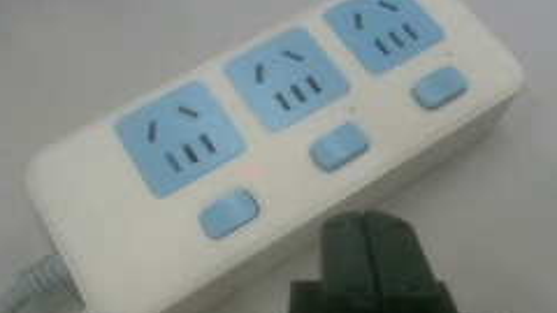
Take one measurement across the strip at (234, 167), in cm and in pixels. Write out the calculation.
Real size ≈ 16.3 cm
Edge pixels: (65, 260), (487, 30)
Apparent size = √((487 − 65)² + (260 − 30)²) = 481 px
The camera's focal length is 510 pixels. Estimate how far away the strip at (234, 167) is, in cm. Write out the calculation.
Depth = focal length × real size / apparent size = 510 × 16.3 / 481 = 17.3 cm
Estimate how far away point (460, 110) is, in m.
0.172
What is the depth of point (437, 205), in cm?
19.1
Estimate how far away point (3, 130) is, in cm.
20.0
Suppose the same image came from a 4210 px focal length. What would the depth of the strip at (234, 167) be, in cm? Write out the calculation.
Depth = focal length × real size / apparent size = 4210 × 16.3 / 481 = 142.7 cm
